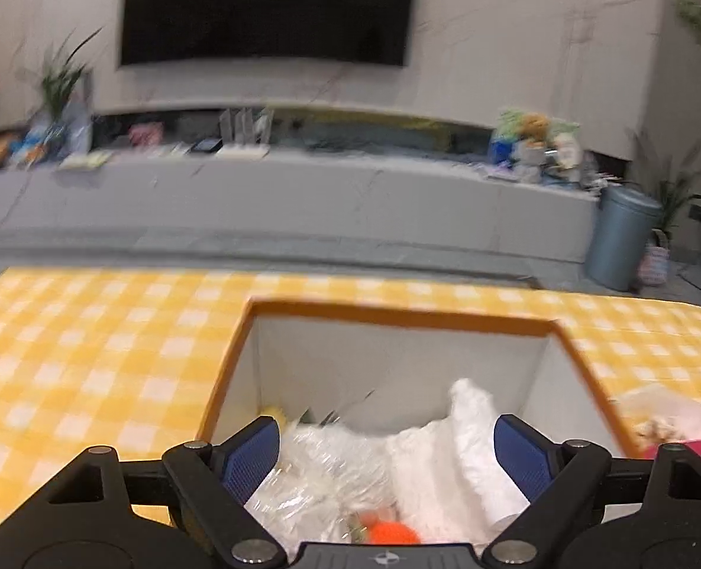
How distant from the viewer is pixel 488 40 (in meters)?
1.59

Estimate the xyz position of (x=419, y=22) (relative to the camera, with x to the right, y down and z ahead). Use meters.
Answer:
(0.260, -1.081, 1.572)

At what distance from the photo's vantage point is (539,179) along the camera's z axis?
1.73 meters

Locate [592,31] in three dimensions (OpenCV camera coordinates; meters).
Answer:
(1.047, -1.168, 1.528)

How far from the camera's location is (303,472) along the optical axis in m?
0.23

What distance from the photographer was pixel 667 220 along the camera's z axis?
172.4 centimetres

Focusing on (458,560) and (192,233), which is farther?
(192,233)

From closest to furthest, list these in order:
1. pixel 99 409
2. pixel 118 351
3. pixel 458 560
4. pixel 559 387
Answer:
pixel 458 560, pixel 559 387, pixel 99 409, pixel 118 351

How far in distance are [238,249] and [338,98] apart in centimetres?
74.7

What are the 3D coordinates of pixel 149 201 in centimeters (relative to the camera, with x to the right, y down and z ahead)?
(-82.9, -34.9, 166.9)

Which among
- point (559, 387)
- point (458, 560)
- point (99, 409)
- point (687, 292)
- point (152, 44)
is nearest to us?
point (458, 560)

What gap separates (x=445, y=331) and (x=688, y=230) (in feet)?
8.29

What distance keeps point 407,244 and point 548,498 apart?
1716 millimetres

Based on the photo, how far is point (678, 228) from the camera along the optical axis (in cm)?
197.3

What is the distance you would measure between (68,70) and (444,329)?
218.6cm

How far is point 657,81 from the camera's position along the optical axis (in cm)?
160.2

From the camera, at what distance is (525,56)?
1.62 m

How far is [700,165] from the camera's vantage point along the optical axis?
177.8 centimetres

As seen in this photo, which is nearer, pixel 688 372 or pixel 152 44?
pixel 688 372

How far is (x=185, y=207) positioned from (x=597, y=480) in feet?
5.91

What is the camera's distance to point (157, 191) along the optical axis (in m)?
1.65

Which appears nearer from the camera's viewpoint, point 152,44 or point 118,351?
point 118,351

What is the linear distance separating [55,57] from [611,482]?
239.8cm
